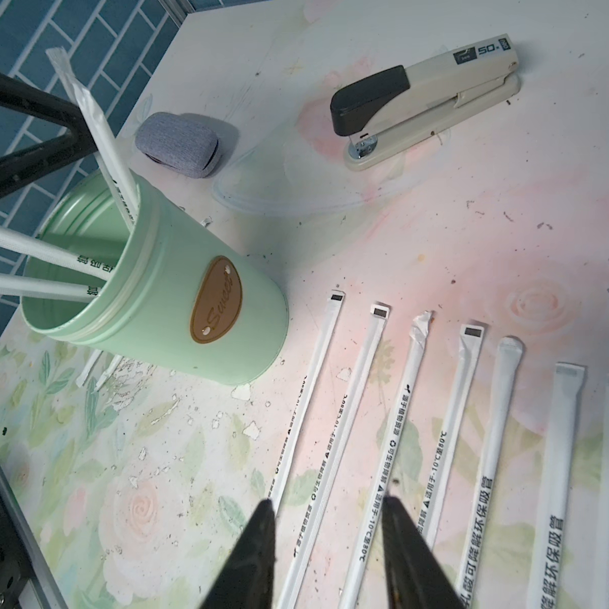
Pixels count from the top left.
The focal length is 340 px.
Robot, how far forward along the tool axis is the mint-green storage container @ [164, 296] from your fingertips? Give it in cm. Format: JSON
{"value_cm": 11.7}
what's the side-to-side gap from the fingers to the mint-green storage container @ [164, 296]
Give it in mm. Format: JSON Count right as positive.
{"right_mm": -90}
